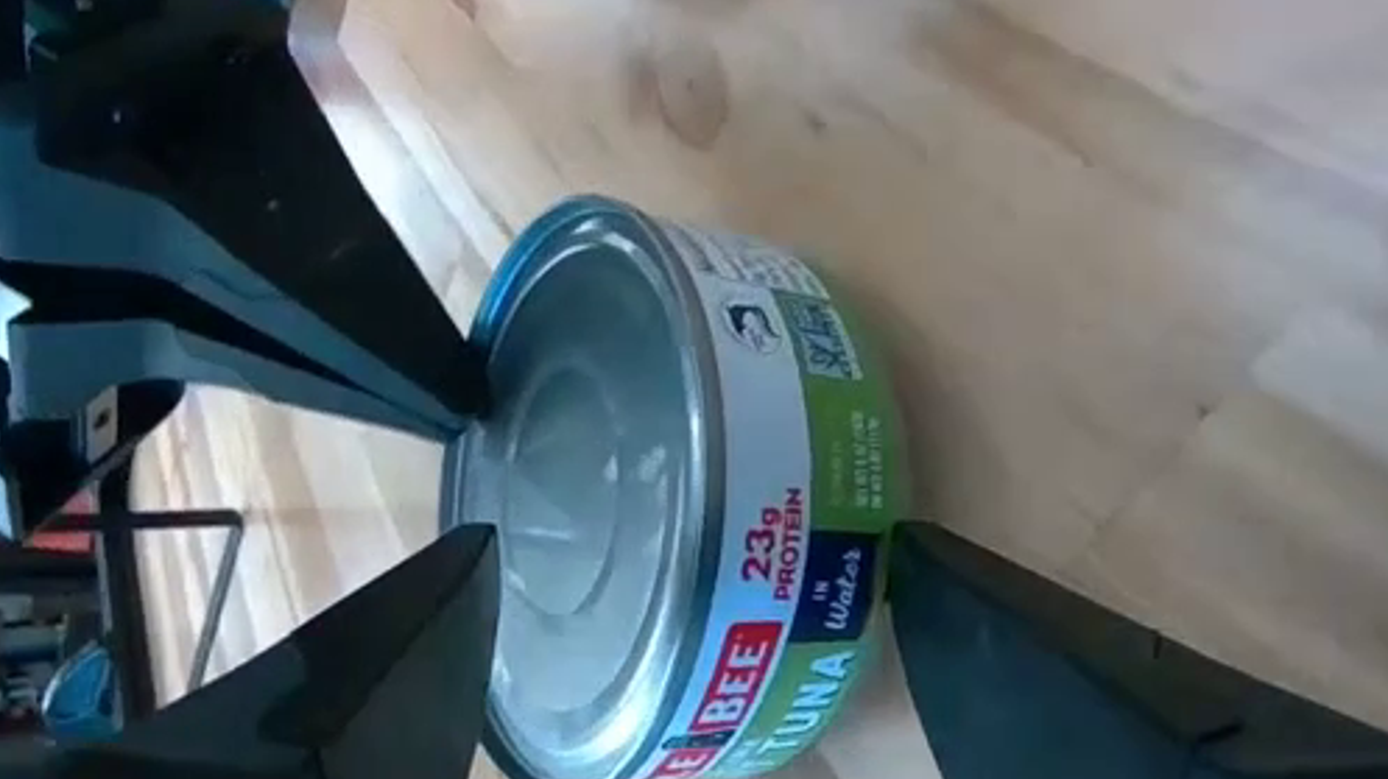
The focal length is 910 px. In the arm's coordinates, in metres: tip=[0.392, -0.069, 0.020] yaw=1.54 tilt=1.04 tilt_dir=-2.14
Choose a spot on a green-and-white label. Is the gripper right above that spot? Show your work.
Green-and-white label: pixel (842, 473)
Spot straight below the gripper: (704, 568)
Gap right in the picture ≈ 0.011 m
Gap up in the picture ≈ 0.012 m
Picture right, in the arm's axes = (cos(yaw), sin(yaw)) = (cos(1.54), sin(1.54)) = (0.031, 1.000)
Picture up, in the arm's axes = (-sin(yaw), cos(yaw)) = (-1.000, 0.031)
Move = gap right × picture right + gap up × picture up = 0.011 × (0.031, 1.000) + 0.012 × (-1.000, 0.031) = (-0.012, 0.011) m
Goal = tip + move = (0.392, -0.069) + (-0.012, 0.011) = (0.380, -0.058) m
Length of the move = √((-0.012)² + 0.011²) = 0.016 m
Lined up (within 0.02 m)? 0.016 < 0.02, so yes
